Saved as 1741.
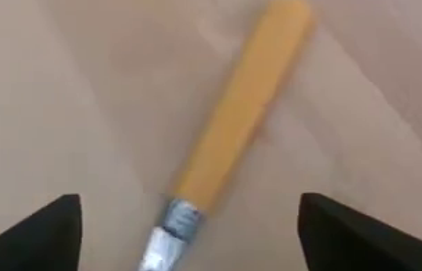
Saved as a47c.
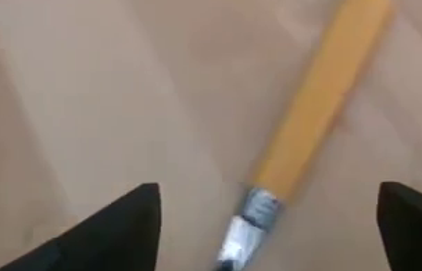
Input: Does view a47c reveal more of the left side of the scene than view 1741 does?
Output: Yes
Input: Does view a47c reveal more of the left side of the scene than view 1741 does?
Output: Yes
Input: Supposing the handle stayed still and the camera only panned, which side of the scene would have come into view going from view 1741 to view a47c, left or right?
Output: Left
